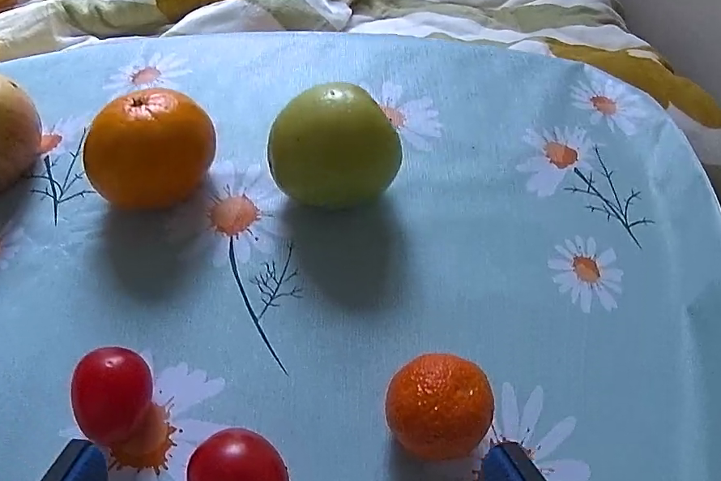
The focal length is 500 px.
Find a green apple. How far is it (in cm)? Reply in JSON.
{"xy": [331, 145], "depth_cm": 18.1}
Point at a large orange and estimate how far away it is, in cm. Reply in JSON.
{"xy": [151, 141], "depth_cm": 18.7}
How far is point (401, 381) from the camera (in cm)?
15.7
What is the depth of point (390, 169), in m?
0.190
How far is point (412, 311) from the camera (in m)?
0.193
